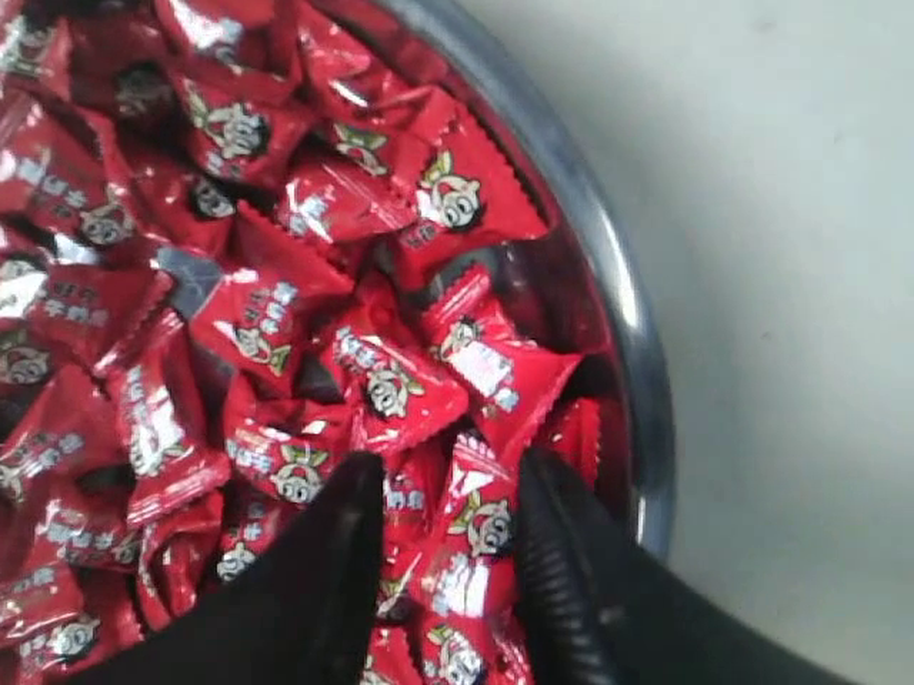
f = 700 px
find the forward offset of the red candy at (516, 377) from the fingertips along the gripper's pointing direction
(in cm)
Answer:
3.2 cm
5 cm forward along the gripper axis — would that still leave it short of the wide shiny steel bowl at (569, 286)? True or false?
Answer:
False
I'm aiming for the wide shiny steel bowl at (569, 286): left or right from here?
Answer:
Right
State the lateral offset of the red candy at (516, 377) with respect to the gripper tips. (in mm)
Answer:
14 mm right
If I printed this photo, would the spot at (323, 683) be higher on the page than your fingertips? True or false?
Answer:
False
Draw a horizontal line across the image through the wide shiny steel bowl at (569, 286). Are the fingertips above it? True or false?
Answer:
False
